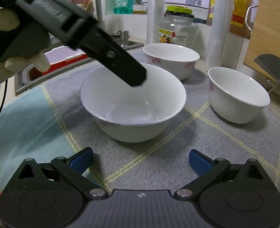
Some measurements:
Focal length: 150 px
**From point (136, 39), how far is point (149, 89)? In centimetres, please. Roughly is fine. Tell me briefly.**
Looks like 45 cm.

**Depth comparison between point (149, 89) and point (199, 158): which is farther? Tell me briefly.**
That would be point (149, 89).

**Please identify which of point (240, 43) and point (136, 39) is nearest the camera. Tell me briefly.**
Point (240, 43), it seems.

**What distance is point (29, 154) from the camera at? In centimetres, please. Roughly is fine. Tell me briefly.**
Around 14 cm.

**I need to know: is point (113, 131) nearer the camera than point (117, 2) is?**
Yep.

